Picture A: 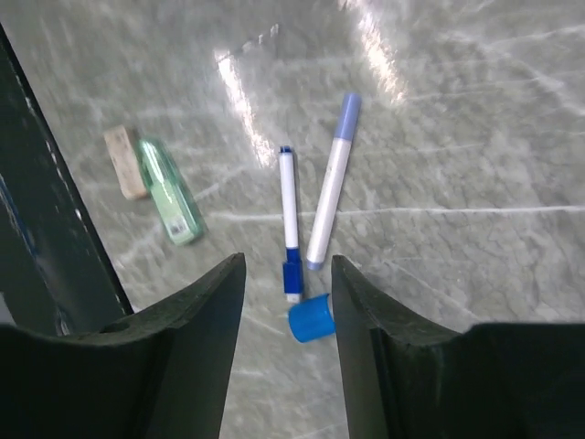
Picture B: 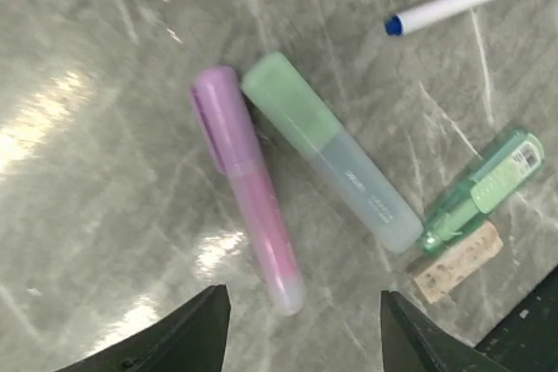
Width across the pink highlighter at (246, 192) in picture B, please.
1.8 cm.

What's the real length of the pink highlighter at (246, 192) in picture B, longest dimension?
11.7 cm.

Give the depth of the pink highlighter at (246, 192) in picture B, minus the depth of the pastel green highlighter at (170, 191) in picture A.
-5.1 cm.

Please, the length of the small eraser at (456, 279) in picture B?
5.4 cm.

